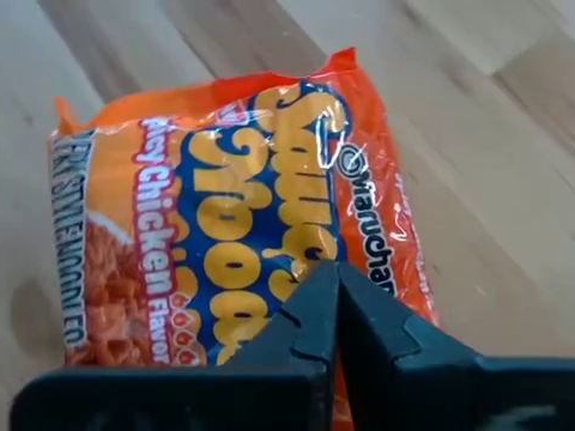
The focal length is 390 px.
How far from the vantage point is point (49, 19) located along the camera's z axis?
0.18m

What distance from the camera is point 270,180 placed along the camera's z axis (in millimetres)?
109

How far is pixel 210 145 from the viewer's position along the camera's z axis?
0.11 metres

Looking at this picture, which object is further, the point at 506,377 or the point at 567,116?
the point at 567,116

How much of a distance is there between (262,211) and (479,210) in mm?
81

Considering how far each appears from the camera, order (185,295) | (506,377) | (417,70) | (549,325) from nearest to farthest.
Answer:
(506,377) < (185,295) < (549,325) < (417,70)

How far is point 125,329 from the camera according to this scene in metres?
0.10

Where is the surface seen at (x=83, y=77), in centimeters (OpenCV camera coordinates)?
(-8.7, -5.9, 16.7)

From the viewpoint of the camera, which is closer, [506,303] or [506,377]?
[506,377]

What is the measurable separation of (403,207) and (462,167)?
4.2 centimetres

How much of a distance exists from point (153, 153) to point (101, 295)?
41 millimetres

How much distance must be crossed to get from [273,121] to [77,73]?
10.6cm

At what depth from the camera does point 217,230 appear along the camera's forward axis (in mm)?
106

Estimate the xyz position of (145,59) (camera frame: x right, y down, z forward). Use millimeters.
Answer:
(-60, -67, 166)

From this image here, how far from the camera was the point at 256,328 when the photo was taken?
100 millimetres

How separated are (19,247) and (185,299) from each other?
3.58 inches

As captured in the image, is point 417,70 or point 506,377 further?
point 417,70

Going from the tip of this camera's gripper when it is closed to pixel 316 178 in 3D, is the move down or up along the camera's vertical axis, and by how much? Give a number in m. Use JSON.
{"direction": "up", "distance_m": 0.029}

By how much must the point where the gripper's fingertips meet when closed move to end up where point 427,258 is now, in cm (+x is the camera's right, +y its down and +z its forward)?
(3.5, -0.4, 2.6)

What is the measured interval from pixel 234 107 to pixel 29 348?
11.3cm

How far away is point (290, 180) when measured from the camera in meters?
0.11

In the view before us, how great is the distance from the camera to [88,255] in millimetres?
105

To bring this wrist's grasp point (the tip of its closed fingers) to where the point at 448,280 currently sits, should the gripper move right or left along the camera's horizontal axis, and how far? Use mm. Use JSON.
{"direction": "right", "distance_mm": 42}

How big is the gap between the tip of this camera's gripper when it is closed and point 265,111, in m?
0.06

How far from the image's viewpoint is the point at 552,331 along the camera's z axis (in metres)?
0.12

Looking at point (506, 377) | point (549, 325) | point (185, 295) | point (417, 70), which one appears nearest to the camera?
point (506, 377)

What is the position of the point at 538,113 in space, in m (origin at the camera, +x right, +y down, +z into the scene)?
(0.095, -0.039, 0.143)
